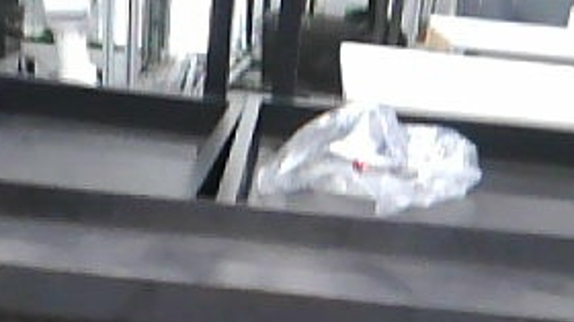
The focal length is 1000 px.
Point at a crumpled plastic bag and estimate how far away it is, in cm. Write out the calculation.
Pixel: (367, 158)
Edges: (279, 148), (479, 169)
Apparent size = sqrt((479 - 279)**2 + (169 - 148)**2) = 201 px
True size ~ 29.1 cm
Depth = focal length * true size / apparent size = 1000 * 29.1 / 201 = 144.8 cm
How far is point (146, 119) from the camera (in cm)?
164.0
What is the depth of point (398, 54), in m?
2.253
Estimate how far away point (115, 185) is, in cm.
136.9
